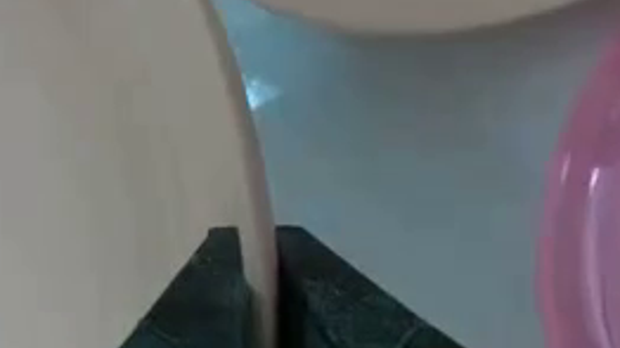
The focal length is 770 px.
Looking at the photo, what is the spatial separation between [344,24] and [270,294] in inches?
4.39

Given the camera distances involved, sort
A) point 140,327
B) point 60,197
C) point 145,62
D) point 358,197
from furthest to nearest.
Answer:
point 358,197 → point 60,197 → point 145,62 → point 140,327

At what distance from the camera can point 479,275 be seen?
0.609 ft

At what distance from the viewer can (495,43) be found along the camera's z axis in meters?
0.19

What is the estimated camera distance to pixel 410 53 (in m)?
0.20

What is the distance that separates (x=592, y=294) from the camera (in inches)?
6.87

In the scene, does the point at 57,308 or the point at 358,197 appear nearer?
the point at 57,308

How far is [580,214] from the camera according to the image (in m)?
0.18

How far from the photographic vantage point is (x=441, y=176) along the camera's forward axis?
0.632 ft

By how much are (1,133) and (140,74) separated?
4.1 cm

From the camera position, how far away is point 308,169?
0.21 metres

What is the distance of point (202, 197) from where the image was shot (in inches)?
4.25

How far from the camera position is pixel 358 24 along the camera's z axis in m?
0.19

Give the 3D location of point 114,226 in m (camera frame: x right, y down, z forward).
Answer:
(-0.033, 0.009, 0.127)

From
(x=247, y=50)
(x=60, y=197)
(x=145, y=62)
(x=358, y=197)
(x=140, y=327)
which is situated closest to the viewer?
(x=140, y=327)

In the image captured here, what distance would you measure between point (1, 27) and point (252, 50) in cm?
9.9

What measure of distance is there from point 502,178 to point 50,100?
0.11 m

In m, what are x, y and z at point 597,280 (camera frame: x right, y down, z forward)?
(0.060, 0.022, 0.175)

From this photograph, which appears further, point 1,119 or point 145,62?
point 1,119

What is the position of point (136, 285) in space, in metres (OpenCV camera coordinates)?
(-0.029, 0.018, 0.125)

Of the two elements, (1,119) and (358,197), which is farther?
(358,197)
